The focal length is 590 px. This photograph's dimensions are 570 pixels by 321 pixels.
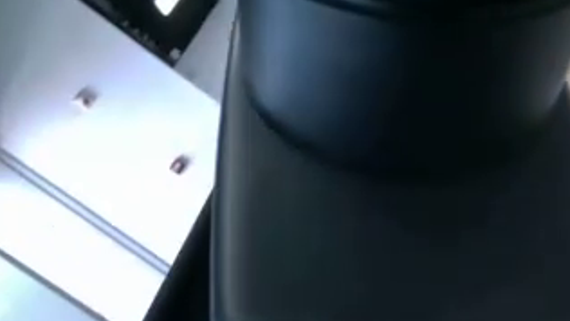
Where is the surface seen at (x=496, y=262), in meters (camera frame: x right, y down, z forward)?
(0.023, 0.011, 0.061)

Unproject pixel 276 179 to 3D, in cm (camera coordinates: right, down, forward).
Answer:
(-0.1, 0.2, 6.7)

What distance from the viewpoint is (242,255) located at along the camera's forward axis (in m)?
0.062

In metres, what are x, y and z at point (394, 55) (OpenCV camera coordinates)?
(0.011, -0.010, 0.057)

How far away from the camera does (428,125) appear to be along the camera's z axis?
0.062 m

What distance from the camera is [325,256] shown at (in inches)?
2.44

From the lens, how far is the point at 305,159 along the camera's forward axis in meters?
0.069

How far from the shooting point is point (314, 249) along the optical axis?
62mm

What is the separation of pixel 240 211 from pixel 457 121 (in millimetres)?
25

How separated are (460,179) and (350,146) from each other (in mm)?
14

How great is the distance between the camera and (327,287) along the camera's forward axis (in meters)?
0.060

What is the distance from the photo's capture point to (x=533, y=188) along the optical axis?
0.218 feet

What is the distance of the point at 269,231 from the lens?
0.208 feet

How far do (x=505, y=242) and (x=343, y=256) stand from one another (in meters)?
0.018

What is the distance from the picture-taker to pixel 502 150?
0.067 metres

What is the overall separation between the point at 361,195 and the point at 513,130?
0.061 feet
